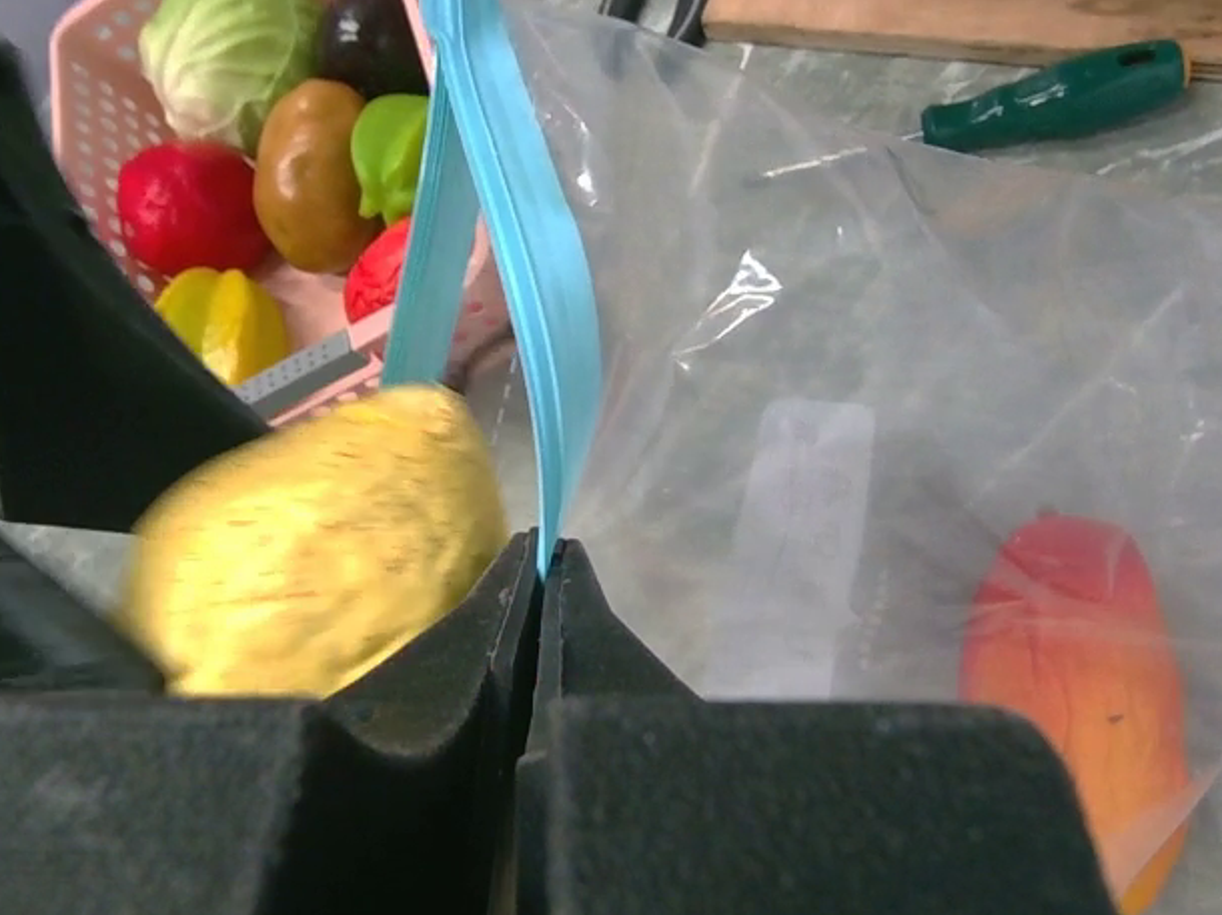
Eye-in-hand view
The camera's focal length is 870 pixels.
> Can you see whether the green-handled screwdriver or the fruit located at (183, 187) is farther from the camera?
The fruit.
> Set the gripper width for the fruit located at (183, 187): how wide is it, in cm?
6.3 centimeters.
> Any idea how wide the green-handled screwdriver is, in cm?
2.5 centimeters.
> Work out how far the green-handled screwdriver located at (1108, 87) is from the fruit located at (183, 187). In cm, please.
39.9 centimeters.
